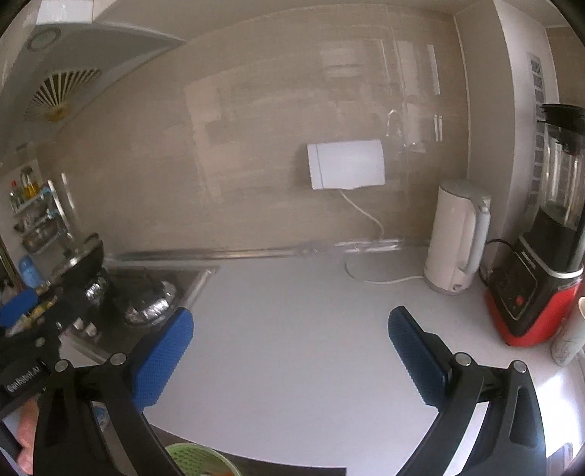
How far is it from the wall socket box near [344, 165] over to the white kettle near [455, 235]? 12.0 inches
From the camera, how far is point [395, 189]? 23.4 inches
Has the wall socket box near [344, 165] got more than 30 inches of space between it and the camera? (yes/no) No
Estimate depth: point [442, 75]. 16.2 inches
what is distance between point [135, 194] and point [310, 163] 25.2 inches
Which sits further from the lens, the white kettle near [455, 235] or point [100, 155]? Point [100, 155]
Please compute the straight-line distance between point [100, 155] and point [442, 75]. 45.7 inches
From where this photo was taken, how far away is point [310, 163]? 21.8 inches
